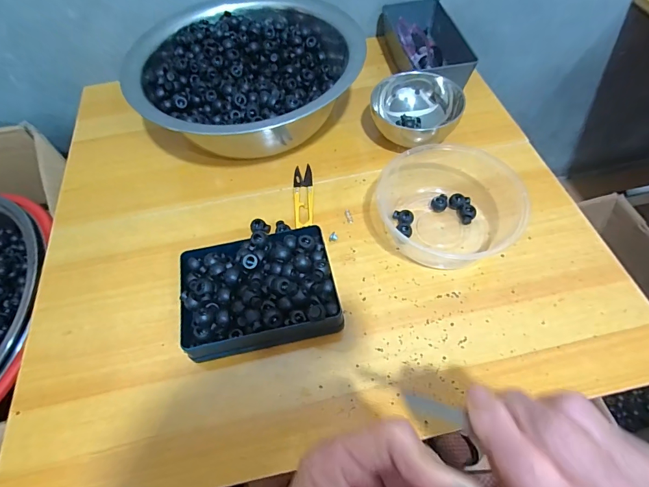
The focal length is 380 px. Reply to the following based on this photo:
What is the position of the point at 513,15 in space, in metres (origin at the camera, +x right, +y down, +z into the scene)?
(0.321, -0.387, 0.653)

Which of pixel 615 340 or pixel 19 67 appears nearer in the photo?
pixel 615 340

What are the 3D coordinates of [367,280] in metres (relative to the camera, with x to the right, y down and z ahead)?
(0.045, 0.038, 0.389)

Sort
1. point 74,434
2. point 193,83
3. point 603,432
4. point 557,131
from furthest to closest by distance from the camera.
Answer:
point 557,131
point 193,83
point 74,434
point 603,432

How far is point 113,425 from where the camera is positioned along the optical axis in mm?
322

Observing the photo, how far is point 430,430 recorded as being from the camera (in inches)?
12.15

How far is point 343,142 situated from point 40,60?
46.2 centimetres

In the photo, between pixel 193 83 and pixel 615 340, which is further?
pixel 193 83

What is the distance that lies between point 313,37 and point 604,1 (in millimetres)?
538

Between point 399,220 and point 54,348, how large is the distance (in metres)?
0.369

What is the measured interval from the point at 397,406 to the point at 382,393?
0.051ft

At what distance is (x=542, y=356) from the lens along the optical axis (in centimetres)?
33.7

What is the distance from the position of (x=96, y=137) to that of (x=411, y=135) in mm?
421

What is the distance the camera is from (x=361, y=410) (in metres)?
0.322

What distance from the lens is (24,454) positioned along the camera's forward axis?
314 mm

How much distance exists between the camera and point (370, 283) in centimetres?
38.7

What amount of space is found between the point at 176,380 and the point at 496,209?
0.375 m

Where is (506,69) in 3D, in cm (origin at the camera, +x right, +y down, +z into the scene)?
(35.4, -33.7, 74.3)

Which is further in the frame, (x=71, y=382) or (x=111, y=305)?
(x=111, y=305)

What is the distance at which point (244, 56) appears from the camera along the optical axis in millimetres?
496

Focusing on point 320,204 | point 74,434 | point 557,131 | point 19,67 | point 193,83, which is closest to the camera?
point 74,434

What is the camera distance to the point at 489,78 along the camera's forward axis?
746mm

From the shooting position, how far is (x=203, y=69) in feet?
1.573
